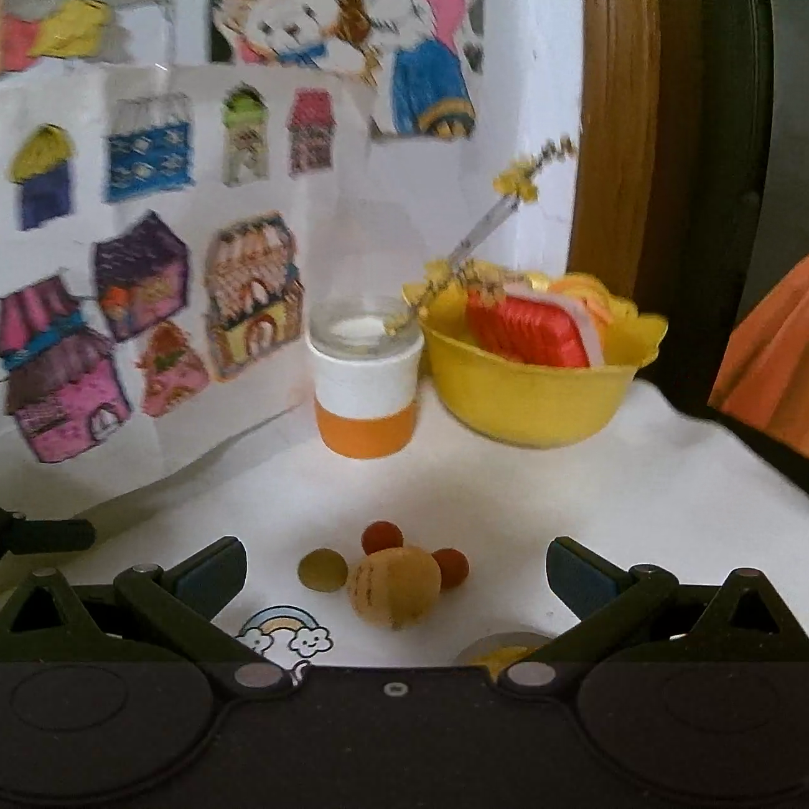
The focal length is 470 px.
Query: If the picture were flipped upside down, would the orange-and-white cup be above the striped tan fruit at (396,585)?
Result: No
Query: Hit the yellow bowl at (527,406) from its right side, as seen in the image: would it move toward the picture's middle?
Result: Yes
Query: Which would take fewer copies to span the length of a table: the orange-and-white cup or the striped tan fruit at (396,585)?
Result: The orange-and-white cup
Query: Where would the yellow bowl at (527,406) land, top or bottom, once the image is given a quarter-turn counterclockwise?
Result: Top
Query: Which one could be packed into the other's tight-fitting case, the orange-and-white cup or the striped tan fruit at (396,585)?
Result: The striped tan fruit
